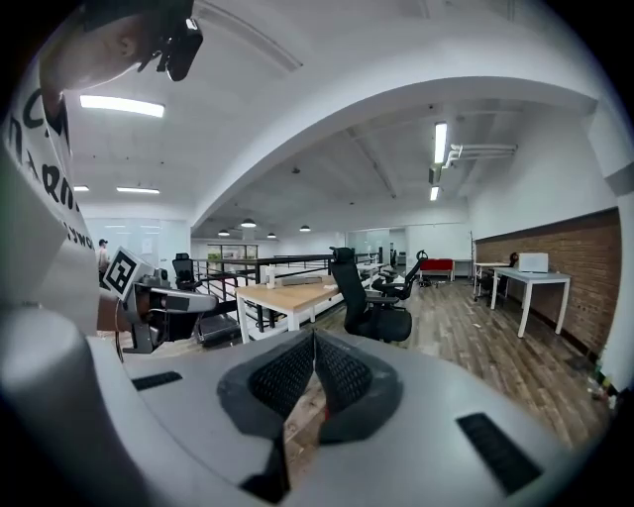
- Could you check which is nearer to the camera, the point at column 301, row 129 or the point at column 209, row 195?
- The point at column 301, row 129
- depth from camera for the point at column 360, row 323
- 1.22 metres
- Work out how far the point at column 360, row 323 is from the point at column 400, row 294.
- 1.20 metres
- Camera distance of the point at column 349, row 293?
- 1.30 metres
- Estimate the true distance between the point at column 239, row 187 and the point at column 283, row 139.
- 1.25 metres
